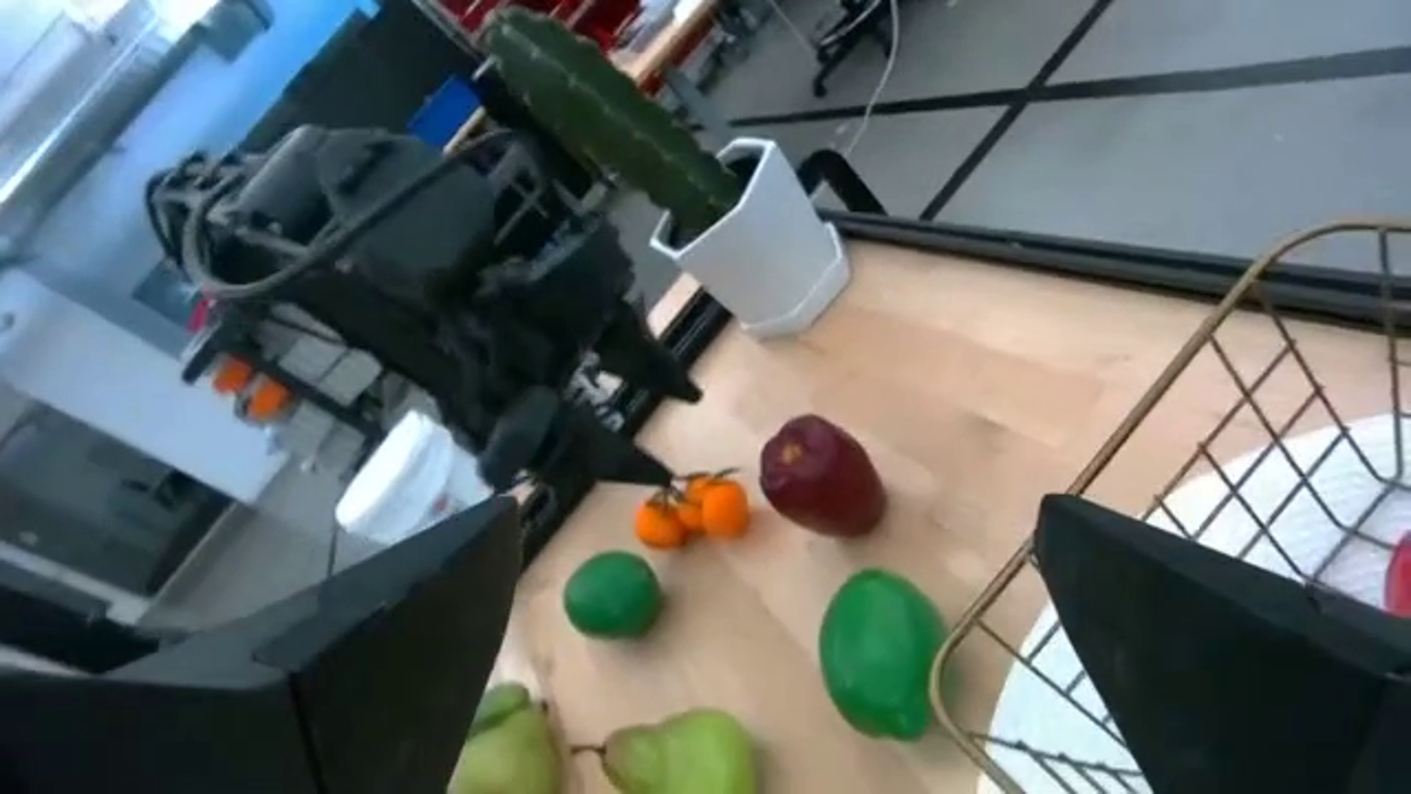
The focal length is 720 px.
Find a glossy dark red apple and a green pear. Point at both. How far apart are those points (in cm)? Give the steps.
Glossy dark red apple: pixel (821, 484), depth ~ 43.0 cm
Green pear: pixel (688, 753), depth ~ 39.2 cm
Gap across the image ~ 16.4 cm
Depth gap = 43.0 - 39.2 = 3.8 cm
Total distance = sqrt(gap across the image**2 + depth gap**2) = sqrt(16.4**2 + 3.8**2) = 16.8 cm
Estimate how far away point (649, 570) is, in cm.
55.5
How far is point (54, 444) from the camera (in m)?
4.521
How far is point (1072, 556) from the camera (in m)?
0.097
